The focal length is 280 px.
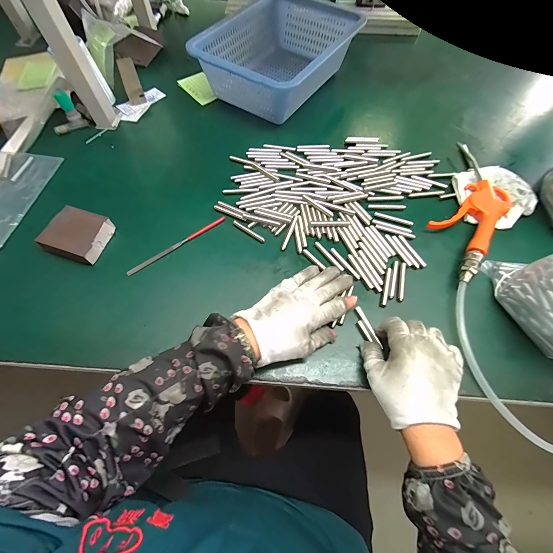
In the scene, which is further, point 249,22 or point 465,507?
point 249,22

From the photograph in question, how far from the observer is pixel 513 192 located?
453mm

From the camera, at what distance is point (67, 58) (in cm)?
45.1

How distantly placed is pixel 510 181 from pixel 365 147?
0.770 ft

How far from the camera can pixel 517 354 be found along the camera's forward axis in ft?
1.157

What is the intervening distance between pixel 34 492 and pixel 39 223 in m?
0.396

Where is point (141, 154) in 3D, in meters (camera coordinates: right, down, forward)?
(-0.257, -0.232, 0.537)

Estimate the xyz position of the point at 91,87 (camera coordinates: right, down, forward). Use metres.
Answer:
(-0.319, -0.326, 0.485)

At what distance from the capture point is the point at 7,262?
40.5 cm

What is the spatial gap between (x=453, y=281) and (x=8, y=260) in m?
0.631

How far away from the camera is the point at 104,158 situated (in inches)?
20.19

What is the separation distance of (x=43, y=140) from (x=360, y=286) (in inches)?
24.70

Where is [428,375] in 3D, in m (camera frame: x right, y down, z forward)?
(0.148, 0.097, 0.279)

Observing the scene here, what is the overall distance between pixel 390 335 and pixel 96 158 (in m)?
0.566

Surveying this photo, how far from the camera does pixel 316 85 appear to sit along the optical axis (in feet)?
1.859

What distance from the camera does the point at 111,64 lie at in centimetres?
59.3

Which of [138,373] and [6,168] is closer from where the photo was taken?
[138,373]

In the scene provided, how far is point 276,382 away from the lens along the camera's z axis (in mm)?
330

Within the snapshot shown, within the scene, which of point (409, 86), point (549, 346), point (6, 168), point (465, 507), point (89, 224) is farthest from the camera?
point (409, 86)

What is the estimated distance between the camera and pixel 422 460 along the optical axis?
25.2 centimetres

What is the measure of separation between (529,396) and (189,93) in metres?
0.762

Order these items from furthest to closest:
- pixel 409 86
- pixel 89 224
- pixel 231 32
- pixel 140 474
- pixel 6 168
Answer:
pixel 409 86 > pixel 231 32 > pixel 6 168 > pixel 89 224 > pixel 140 474

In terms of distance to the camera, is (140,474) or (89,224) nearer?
(140,474)
